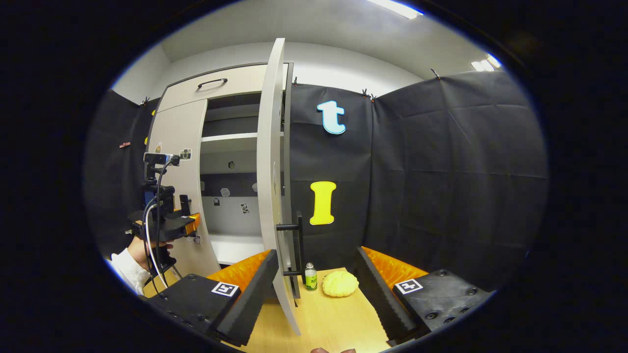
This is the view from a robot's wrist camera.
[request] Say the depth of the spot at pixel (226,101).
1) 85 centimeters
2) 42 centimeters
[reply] 2
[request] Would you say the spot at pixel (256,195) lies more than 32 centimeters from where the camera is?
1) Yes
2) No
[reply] 1
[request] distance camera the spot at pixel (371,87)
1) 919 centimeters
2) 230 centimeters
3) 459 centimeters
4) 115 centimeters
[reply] 4
